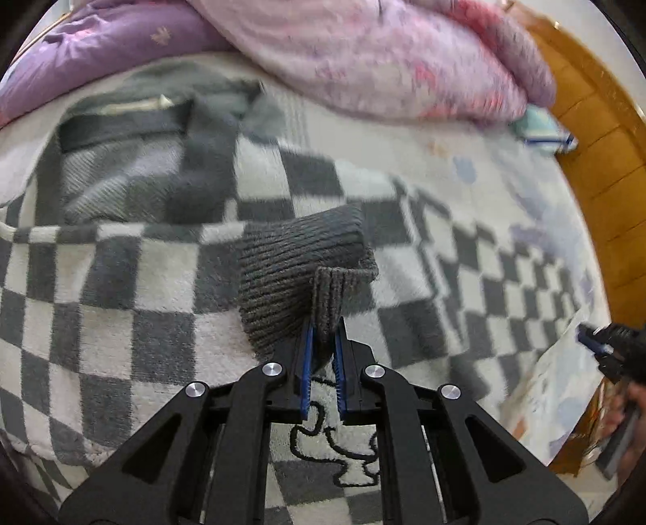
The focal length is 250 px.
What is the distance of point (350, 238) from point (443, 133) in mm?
397

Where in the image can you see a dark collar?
[120,127]

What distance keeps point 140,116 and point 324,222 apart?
8.88 inches

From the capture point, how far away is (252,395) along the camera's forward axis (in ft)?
0.200

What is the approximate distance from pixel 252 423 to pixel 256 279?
0.080 metres

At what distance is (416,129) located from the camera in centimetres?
34.5

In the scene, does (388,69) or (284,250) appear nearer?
(284,250)

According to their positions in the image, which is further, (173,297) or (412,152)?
(412,152)

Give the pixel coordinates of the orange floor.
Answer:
(597, 169)

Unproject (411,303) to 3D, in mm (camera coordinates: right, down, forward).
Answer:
(69, 32, 178)

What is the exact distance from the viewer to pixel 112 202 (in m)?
0.138

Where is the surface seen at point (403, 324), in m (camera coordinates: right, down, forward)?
(0.063, 0.047, 0.175)

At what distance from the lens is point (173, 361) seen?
12.8 cm

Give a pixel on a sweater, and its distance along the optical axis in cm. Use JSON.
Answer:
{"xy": [134, 274], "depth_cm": 13.4}

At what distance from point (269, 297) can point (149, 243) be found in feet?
0.336

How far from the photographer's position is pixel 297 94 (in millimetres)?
293

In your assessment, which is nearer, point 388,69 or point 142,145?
point 142,145

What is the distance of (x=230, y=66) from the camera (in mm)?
270

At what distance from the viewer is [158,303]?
13.5 centimetres

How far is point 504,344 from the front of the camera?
0.231m

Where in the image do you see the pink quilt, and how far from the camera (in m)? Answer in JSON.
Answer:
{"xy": [383, 61], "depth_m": 0.263}
